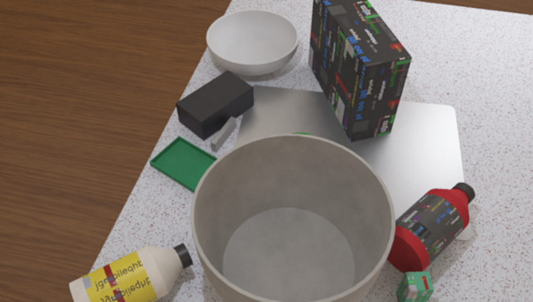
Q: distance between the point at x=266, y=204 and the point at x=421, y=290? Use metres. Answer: roughly 0.232 m
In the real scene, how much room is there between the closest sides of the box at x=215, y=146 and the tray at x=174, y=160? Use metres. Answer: roughly 0.013 m
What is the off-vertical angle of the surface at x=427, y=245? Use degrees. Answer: roughly 52 degrees
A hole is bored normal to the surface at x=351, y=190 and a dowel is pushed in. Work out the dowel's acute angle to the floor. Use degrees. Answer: roughly 8 degrees
